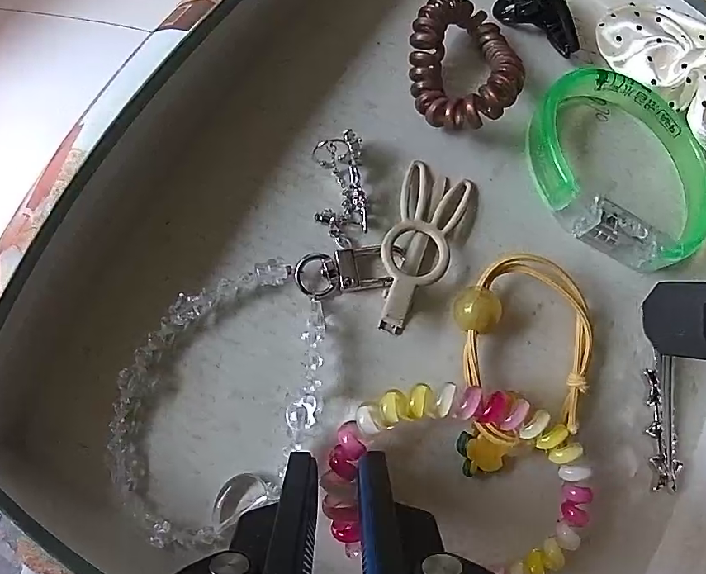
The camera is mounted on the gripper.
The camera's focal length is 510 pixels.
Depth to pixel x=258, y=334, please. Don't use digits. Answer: fourteen centimetres
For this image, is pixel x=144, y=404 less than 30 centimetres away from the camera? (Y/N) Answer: Y
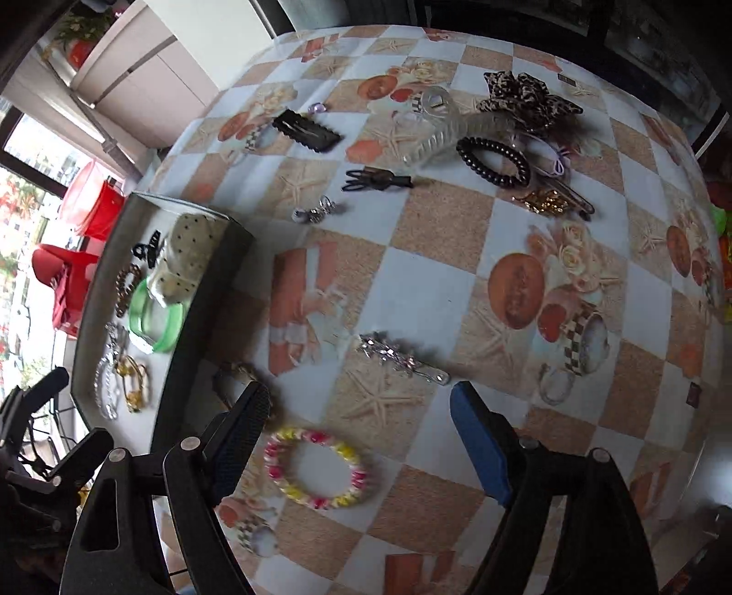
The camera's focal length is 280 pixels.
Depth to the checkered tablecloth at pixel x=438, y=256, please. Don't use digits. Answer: eighteen centimetres
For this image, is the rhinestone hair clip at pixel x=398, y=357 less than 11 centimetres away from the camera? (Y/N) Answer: N
